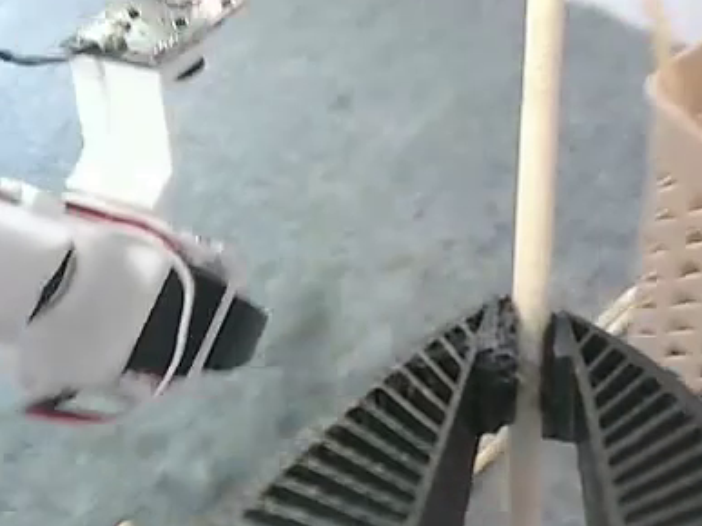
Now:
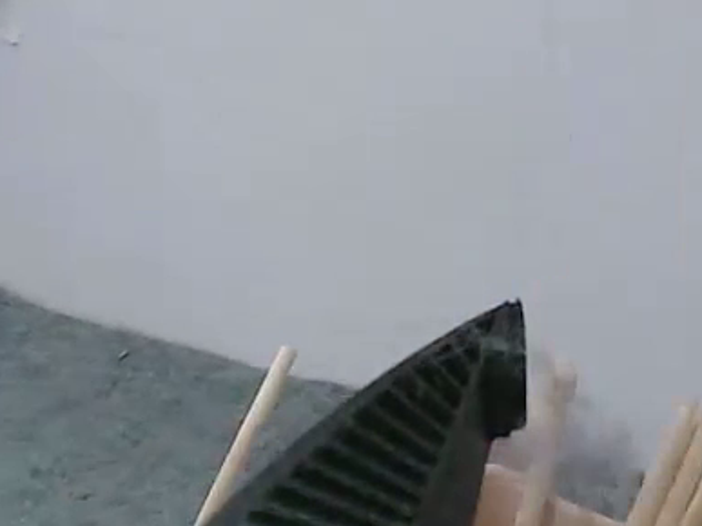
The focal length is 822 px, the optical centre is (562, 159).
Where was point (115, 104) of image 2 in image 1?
out of view
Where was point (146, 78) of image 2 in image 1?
out of view
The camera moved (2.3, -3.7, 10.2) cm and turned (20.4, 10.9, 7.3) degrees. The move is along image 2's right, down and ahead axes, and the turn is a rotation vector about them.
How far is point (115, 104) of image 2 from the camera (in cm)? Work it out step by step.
Same point in image 1: out of view, so can't triangulate
Estimated depth ≈ 48.1 cm
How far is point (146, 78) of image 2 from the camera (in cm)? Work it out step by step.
Same point in image 1: out of view, so can't triangulate
Estimated depth ≈ 46.5 cm
